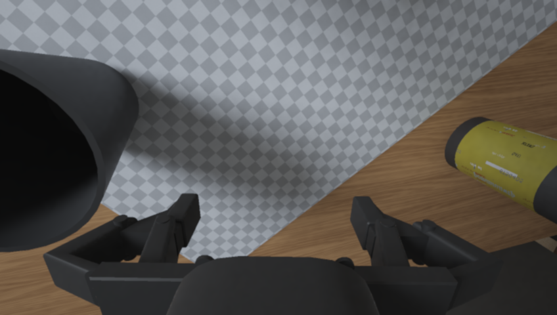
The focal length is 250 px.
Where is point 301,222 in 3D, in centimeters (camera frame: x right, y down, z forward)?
(2.7, 7.6, 29.8)

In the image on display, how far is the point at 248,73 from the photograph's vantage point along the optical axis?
215 mm

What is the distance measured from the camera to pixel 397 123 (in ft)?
0.877

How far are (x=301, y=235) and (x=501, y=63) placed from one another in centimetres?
28.4

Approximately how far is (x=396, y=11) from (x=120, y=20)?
0.219 m

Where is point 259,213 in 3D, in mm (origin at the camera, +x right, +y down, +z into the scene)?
(-21, 61, 278)

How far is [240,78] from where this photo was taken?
8.46 inches

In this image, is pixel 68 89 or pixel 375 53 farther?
pixel 375 53

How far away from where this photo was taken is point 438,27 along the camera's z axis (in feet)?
0.766

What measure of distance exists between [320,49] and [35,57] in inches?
7.31

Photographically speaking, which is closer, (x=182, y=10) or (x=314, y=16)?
(x=182, y=10)

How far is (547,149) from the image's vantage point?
215 mm

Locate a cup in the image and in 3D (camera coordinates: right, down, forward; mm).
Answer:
[55, 145], at (-158, -9, 181)

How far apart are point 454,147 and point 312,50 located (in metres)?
0.197

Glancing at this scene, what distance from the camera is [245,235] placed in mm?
287

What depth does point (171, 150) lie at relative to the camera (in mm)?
228

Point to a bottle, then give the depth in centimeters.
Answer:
(508, 162), 23.3 centimeters

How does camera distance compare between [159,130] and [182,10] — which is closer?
[182,10]

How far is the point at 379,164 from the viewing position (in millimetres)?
287
